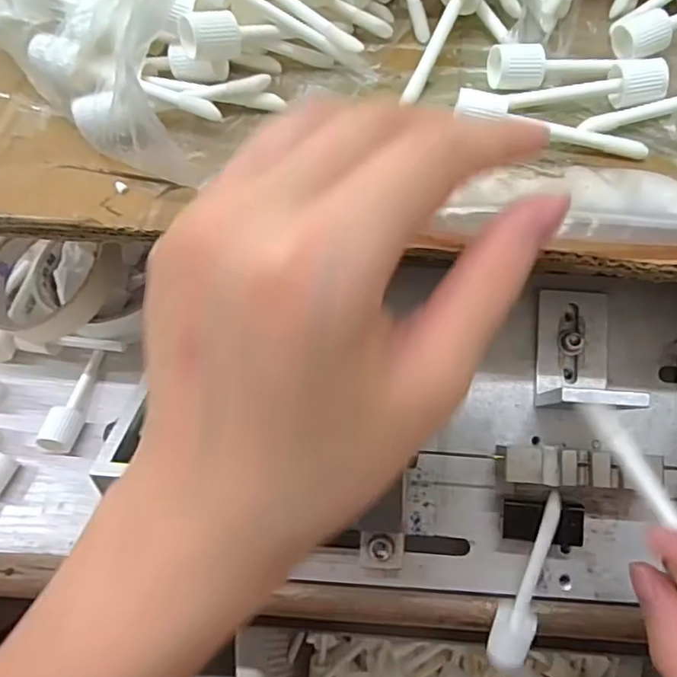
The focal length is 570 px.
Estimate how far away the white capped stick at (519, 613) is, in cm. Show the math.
Opposite edges: (555, 490), (501, 669)
Physical size ≈ 8.5 cm
Size in the image = √((555 - 501)² + (669 - 490)²) = 187 px
Depth = focal length · physical size / size in the image = 570 · 8.5 / 187 = 25.9 cm
